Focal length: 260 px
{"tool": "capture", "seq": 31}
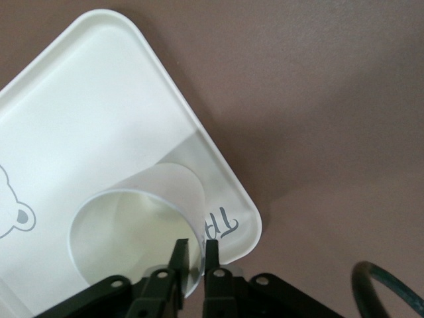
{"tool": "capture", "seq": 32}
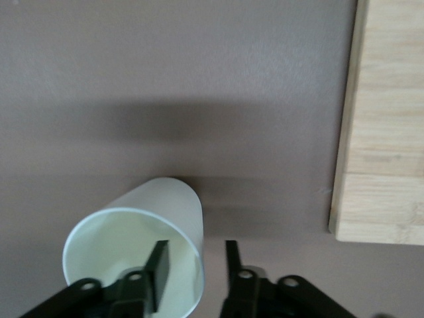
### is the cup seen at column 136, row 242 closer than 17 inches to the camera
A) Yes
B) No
A

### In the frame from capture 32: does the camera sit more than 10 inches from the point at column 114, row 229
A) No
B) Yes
A

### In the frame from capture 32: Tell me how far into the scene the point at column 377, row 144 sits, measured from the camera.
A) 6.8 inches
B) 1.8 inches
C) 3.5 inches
A

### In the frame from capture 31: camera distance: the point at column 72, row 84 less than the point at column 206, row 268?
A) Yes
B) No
B

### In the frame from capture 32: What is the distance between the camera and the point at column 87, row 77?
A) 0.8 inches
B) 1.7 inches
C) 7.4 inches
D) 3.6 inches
C

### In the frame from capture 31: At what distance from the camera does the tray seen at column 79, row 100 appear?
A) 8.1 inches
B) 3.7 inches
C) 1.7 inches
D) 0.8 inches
A

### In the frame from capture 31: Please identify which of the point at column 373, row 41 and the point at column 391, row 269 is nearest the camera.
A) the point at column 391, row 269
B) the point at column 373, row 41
B

